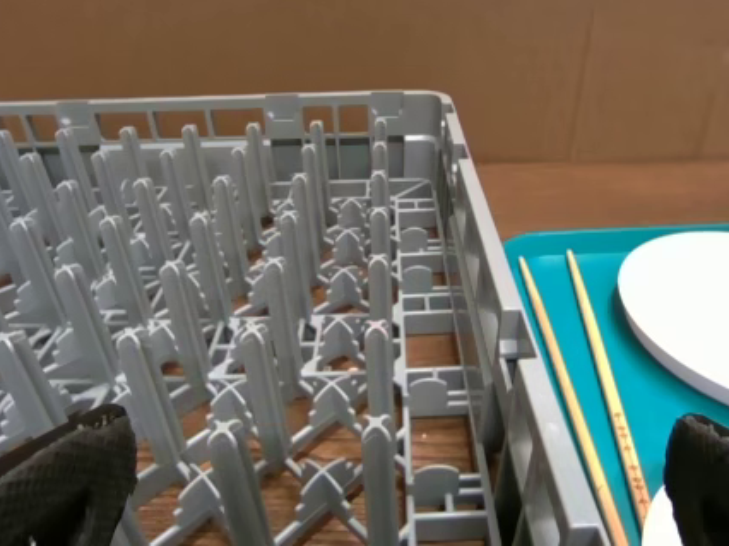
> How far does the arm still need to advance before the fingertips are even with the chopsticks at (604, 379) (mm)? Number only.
182
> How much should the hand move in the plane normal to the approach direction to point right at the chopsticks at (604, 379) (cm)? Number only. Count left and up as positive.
[-11.6, -14.1]
